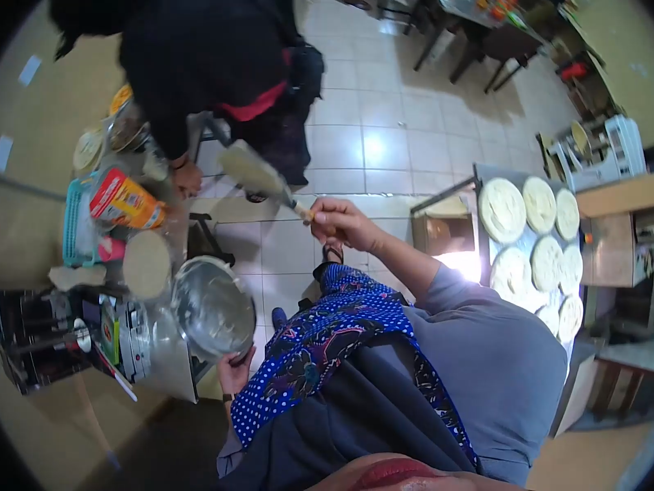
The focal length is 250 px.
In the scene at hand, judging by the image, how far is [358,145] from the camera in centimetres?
147.7

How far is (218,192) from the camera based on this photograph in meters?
1.409

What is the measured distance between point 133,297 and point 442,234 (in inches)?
58.67

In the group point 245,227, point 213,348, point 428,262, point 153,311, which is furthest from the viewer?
point 245,227

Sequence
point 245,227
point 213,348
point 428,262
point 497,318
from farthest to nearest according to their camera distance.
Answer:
point 245,227
point 213,348
point 428,262
point 497,318

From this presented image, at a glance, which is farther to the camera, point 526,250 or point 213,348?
point 526,250

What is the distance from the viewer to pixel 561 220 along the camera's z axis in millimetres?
651

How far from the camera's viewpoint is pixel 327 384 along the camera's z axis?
0.210m

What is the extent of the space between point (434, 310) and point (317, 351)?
0.247 m

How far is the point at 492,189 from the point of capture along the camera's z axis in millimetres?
631

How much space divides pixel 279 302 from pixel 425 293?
1108 mm

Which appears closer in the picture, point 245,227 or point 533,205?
point 533,205

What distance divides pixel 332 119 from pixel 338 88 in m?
0.314

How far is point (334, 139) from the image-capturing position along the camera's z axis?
1485 millimetres

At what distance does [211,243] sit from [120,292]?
0.765 m

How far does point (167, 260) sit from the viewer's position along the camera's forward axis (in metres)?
0.625

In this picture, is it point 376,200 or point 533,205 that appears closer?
point 533,205

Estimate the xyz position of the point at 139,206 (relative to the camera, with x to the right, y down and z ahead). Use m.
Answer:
(-0.502, -0.102, 0.527)

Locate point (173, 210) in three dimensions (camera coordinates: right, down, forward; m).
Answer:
(-0.459, -0.102, 0.643)

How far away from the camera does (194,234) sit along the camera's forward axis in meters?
1.388

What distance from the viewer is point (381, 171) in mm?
1467

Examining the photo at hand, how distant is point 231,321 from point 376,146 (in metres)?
1.339

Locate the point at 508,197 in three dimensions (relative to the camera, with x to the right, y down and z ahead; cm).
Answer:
(57.0, -14.9, 62.8)
